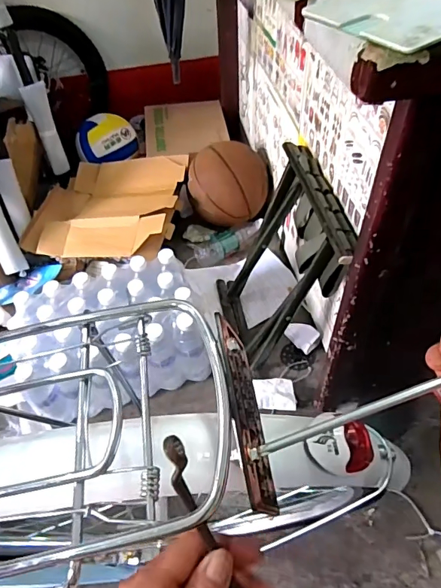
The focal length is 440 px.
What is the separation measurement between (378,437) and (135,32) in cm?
152.0

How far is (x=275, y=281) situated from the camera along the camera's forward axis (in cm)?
114.5

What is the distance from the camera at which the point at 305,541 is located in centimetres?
81.5

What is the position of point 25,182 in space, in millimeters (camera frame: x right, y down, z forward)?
(-560, -322, 1275)

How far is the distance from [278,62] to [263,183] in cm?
30.8

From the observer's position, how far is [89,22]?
141.3 cm

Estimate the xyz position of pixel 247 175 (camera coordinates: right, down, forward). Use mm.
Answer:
(73, -317, 1185)

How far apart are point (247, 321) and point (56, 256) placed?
524 millimetres

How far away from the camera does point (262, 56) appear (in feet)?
3.61

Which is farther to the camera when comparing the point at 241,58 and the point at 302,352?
the point at 241,58

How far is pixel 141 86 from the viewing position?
62.43 inches

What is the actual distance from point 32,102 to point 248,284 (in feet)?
2.62

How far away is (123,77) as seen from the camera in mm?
1549

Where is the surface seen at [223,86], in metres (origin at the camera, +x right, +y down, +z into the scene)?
(0.011, -0.689, 1.467)

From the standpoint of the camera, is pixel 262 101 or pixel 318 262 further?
pixel 262 101

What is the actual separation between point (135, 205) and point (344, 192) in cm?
62.5

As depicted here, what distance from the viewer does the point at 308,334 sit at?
1.02 m

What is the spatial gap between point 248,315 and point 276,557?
1.743 ft

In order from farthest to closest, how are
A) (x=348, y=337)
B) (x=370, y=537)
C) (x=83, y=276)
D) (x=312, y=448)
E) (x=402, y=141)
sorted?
(x=83, y=276), (x=370, y=537), (x=348, y=337), (x=402, y=141), (x=312, y=448)

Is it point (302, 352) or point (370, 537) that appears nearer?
point (370, 537)

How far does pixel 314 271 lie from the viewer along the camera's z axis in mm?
765

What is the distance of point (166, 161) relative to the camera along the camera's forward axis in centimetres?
125.2

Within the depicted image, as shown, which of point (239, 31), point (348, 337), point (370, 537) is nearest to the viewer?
point (348, 337)
